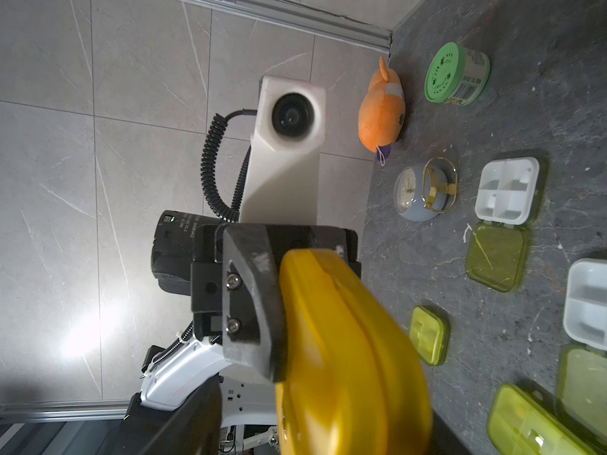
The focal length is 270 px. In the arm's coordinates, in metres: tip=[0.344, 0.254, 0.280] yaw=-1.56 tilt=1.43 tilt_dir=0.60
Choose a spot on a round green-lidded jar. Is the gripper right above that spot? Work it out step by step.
Round green-lidded jar: pixel (459, 70)
Going straight down, the gripper lands: right of the picture
Error right in the picture: about -0.044 m
Error up in the picture: about 0.342 m
Picture right, in the arm's axes = (cos(yaw), sin(yaw)) = (cos(-1.56), sin(-1.56)) = (0.011, -1.000)
Picture up, in the arm's axes = (-sin(yaw), cos(yaw)) = (1.000, 0.011)
Move = error right * picture right + error up * picture up = -0.044 * (0.011, -1.000) + 0.342 * (1.000, 0.011) = (0.342, 0.048) m
New position = tip + move = (0.344, 0.254) + (0.342, 0.048) = (0.686, 0.302) m
Length of the move = sqrt(0.342^2 + 0.048^2) = 0.345 m
Lined up (within 0.02 m)? 0.345 >= 0.02, so no
